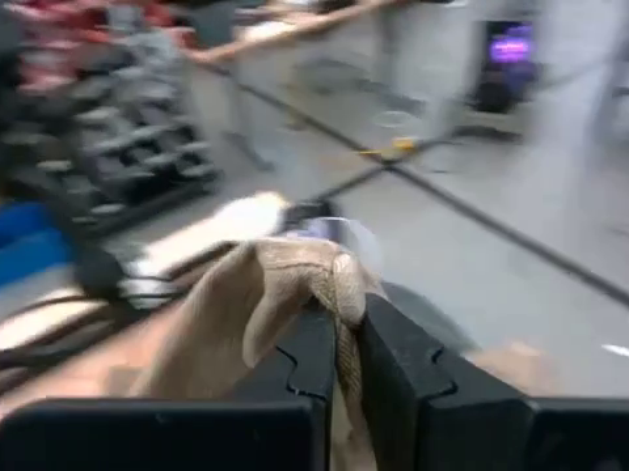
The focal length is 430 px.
Measured from the camera, the surface at <228, 29> is 221 cm away.
The distance separating the surface at <332, 156> and the surface at <228, 29> is roughly 101 cm.
From the lens, the surface at <332, 156> is about 283 cm away.
The offset in depth of the surface at <159, 134> relative to the surface at <333, 373> is 225 cm.
Comparing the surface at <489, 258> and the surface at <55, 271>, the smaller distance from the camera belongs to the surface at <489, 258>.
In this image, the depth of the surface at <139, 96> is roughly 220 cm.
The surface at <139, 96> and the surface at <159, 134> sit about 22 cm from each other.
